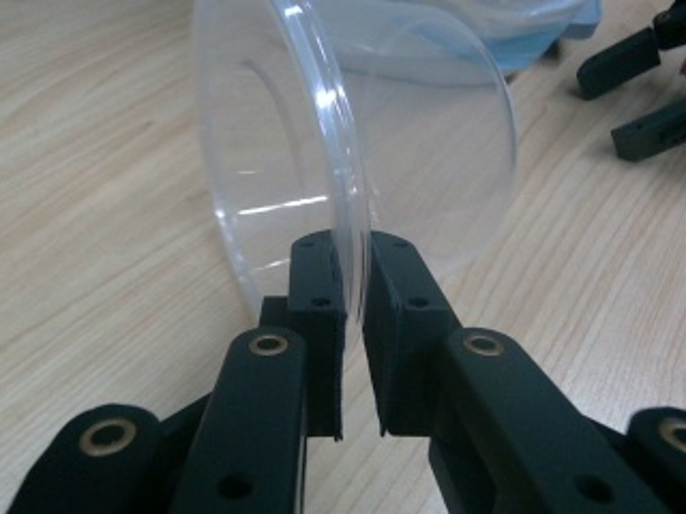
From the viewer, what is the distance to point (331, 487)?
15.1cm

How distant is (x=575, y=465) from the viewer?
0.051 meters

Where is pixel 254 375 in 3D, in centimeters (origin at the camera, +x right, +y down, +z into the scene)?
(-1.3, 1.7, 6.4)

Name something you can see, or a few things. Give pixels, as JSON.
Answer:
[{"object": "cup", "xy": [389, 138]}]

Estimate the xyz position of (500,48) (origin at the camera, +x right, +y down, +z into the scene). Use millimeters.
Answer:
(84, -113, 258)

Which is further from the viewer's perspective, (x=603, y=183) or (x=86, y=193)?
(x=603, y=183)

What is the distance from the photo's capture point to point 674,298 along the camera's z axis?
0.688ft

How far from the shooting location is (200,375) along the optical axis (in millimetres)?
167

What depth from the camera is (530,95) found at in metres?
0.289

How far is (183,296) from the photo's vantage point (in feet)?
0.605

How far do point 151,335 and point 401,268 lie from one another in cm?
12.2

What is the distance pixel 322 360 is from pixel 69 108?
0.243 m

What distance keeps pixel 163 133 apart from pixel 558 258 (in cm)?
20.3

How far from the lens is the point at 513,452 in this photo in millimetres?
53

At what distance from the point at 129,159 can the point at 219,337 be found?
0.112 metres

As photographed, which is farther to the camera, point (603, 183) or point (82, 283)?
point (603, 183)

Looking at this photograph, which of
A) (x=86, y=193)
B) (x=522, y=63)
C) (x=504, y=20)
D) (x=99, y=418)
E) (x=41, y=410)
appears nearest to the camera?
(x=99, y=418)

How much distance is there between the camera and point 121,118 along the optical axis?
243mm
